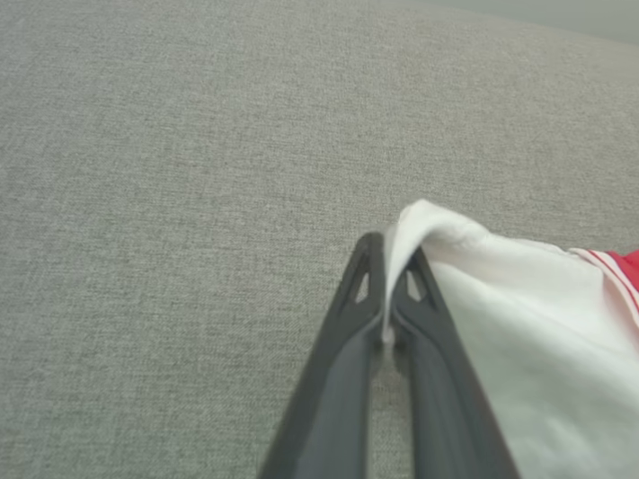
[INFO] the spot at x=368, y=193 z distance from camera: 0.209 m
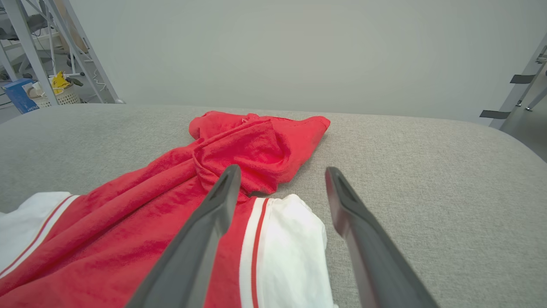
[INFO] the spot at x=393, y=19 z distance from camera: 0.443 m
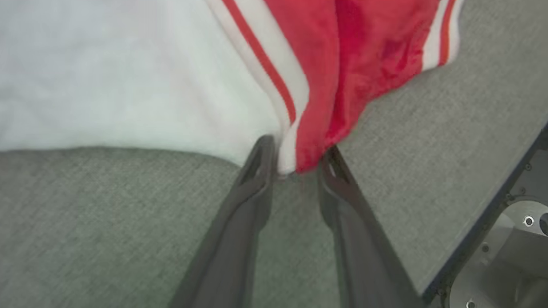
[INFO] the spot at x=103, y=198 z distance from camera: 0.097 m
